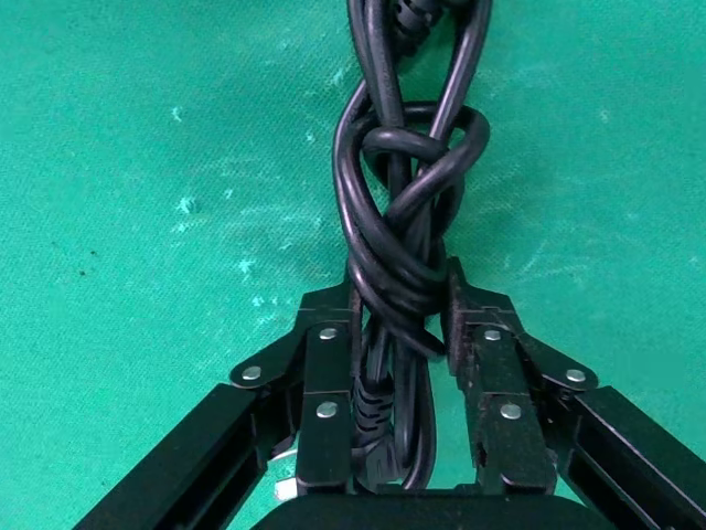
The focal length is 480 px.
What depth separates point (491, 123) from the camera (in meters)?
0.157

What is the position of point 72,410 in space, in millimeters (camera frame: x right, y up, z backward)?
(-121, -63, -210)

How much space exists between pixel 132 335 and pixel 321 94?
0.394 feet

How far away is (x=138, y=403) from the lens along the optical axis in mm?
207

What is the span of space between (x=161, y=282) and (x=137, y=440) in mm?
79

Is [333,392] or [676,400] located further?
[676,400]

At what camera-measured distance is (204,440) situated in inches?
3.54

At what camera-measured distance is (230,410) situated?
9.8 centimetres

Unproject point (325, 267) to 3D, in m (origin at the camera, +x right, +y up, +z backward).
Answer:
(-0.010, -0.001, -0.179)

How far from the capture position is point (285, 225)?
0.574 ft

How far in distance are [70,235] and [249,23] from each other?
10.2 centimetres

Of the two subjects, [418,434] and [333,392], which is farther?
[418,434]

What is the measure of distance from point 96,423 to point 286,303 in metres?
0.105

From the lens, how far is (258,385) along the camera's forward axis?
0.105 m

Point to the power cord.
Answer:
(405, 210)

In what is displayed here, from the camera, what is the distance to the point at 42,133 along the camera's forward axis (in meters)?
0.170

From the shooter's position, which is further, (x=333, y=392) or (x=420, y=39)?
(x=420, y=39)

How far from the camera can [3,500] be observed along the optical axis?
0.232m
